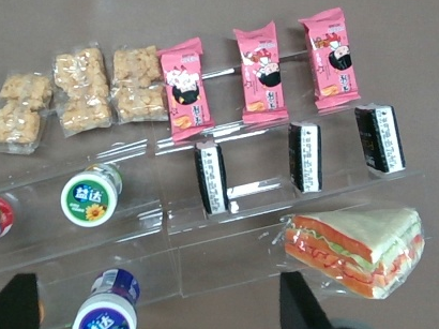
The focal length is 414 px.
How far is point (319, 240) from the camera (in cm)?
40.7
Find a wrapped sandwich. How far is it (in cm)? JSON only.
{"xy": [357, 251], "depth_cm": 37.7}
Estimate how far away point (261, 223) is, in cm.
59.9
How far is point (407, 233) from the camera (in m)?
0.413
